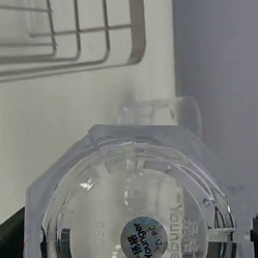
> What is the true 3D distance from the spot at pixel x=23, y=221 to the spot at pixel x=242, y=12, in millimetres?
682
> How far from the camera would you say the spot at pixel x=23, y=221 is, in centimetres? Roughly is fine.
12
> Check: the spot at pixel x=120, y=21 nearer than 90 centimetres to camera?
Yes
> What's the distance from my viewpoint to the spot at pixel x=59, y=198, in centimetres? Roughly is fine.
13
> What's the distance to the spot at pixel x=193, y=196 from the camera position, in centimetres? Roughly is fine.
13
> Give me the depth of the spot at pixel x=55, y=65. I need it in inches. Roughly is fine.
17
